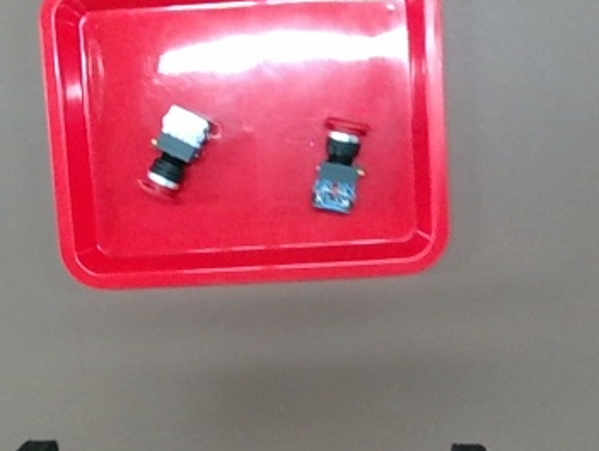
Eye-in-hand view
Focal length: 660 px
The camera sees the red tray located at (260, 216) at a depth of 58.3 centimeters.
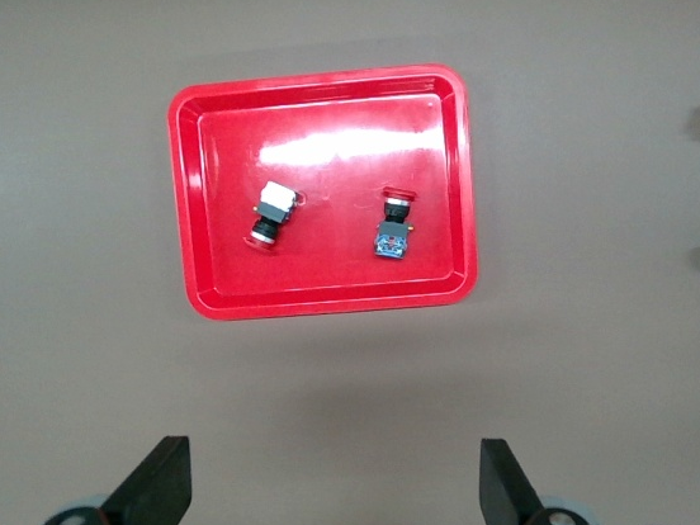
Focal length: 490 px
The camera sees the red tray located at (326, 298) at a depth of 56.2 centimeters.
